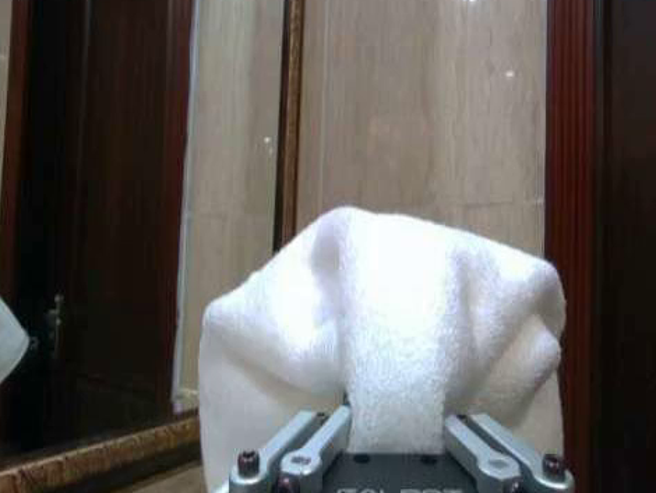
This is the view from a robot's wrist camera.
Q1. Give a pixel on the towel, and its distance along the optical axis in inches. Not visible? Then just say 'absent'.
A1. (384, 331), 7.4 inches

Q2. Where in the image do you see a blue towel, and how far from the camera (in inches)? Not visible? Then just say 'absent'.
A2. absent

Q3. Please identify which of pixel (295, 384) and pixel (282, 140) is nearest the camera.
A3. Pixel (295, 384)

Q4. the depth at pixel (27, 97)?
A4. 51.3 inches

